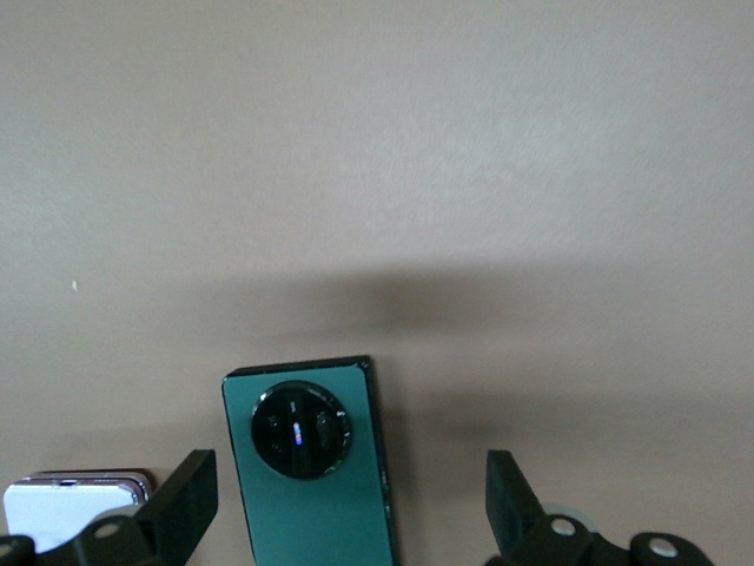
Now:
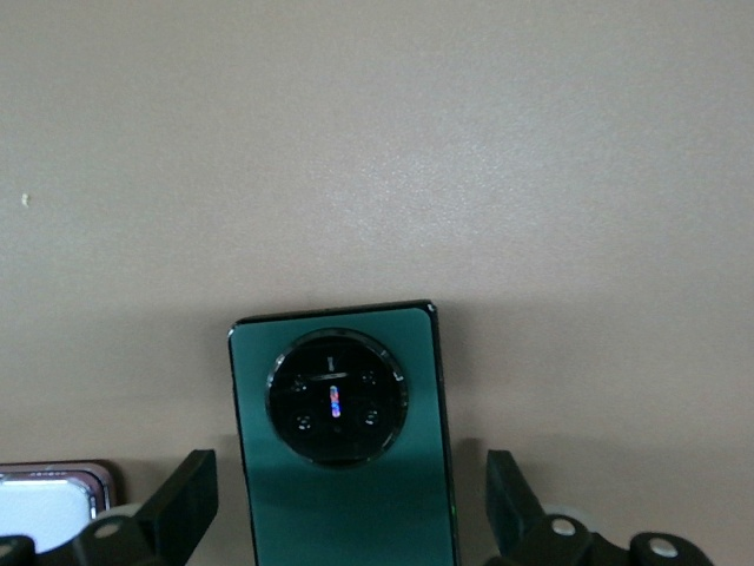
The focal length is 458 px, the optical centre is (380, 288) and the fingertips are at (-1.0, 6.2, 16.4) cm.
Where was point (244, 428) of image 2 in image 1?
[236, 451]
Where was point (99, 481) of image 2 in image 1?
[140, 487]
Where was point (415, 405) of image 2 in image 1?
[355, 437]
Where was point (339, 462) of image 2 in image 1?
[304, 476]
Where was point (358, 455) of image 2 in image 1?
[317, 471]
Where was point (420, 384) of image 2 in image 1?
[358, 423]
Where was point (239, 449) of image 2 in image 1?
[234, 466]
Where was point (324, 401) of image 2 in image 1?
[290, 433]
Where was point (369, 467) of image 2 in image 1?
[325, 479]
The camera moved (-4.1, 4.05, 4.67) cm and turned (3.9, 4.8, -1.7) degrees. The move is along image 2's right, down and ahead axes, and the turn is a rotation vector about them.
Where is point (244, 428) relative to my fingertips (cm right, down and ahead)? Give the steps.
In image 1: (236, 451)
Lens distortion: small
With the camera's turn undone = (236, 451) rotated by (-3.9, -4.8, 1.7) degrees = (182, 488)
Disparity in x = 182 - 244 = -62 px
Pixels from centre = 182 - 380 = -198 px
Depth = (focal length × move right - pixels from centre × move ahead) / disparity = (458 × (-4.1) - (-198) × 4.67) / (-62) = (-1877.8 - (-924.66)) / (-62) = -953.14 / (-62) = 15.4 cm
Right of the camera = (x - centre x) × depth / focal length = (244 - 380) × 15.4 / 458 = -4.6 cm
Down from the camera = (y - centre y) × depth / focal length = (428 - 288) × 15.4 / 458 = 4.7 cm
From the fingertips = (right, down, depth) - fingertips = (-4.6, 4.7, 15.4) - (-1.0, 6.2, 16.4) = (-3.6, -1.5, -1.0) cm
Between the fingers? maybe
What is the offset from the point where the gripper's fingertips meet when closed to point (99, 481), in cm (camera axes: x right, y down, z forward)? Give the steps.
In image 1: (140, 487)
Lens distortion: small
With the camera's turn undone = (140, 487) rotated by (-3.9, -4.8, 1.7) degrees = (73, 528)
Disparity in y = 528 - 481 = 47 px
Pixels from centre = 528 - 288 = 240 px
Depth = (focal length × move down - pixels from centre × move ahead) / disparity = (458 × 4.05 - 240 × 4.67) / 47 = (1854.9 - 1120.8) / 47 = 734.1 / 47 = 15.6 cm
Right of the camera = (x - centre x) × depth / focal length = (99 - 380) × 15.6 / 458 = -9.6 cm
Down from the camera = (y - centre y) × depth / focal length = (481 - 288) × 15.6 / 458 = 6.6 cm
From the fingertips = (right, down, depth) - fingertips = (-9.6, 6.6, 15.6) - (-1.0, 6.2, 16.4) = (-8.6, 0.4, -0.8) cm
Between the fingers? no
